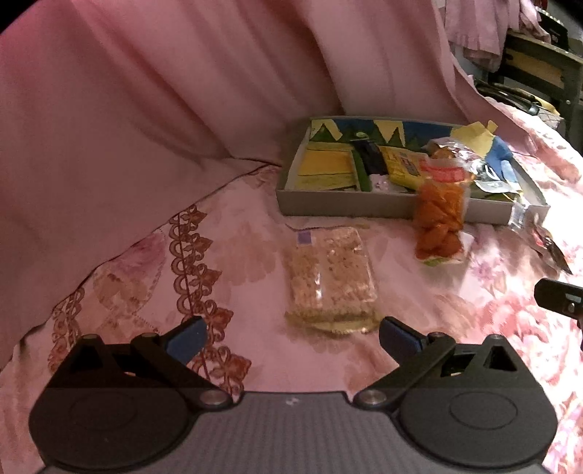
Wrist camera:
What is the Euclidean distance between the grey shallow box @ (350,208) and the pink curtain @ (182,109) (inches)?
About 11.5 inches.
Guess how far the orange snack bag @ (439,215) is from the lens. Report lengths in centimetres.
About 24.1 centimetres.
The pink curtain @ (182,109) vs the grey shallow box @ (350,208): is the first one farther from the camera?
Yep.
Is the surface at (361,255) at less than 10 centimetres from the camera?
Nope.
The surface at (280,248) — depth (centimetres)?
About 28.3 centimetres.
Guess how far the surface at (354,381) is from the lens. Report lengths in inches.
About 7.3 inches.
